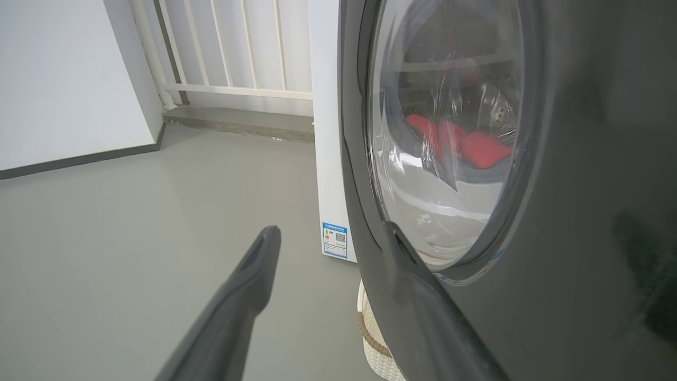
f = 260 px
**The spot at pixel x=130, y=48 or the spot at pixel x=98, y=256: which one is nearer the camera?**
the spot at pixel x=98, y=256

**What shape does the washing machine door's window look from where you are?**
It looks like a tall oval.

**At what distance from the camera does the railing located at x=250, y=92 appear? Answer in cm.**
127.2 centimetres

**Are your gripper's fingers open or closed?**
They are open, with a gap between them.

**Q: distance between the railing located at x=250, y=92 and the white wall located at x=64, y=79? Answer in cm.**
74.4 centimetres

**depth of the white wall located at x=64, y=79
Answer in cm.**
99.4 centimetres

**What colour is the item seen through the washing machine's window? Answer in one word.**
Red

